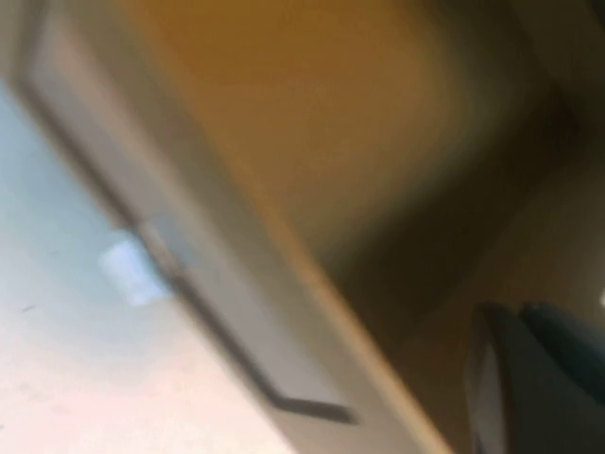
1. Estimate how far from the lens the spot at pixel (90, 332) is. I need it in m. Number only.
0.361
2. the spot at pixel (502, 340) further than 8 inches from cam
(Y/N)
N.
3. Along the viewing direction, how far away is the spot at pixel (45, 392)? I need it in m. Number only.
0.337
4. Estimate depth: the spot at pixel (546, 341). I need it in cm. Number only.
8.7
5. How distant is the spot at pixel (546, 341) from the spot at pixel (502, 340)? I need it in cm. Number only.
0.7
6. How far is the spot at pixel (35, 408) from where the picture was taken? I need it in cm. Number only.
33.2
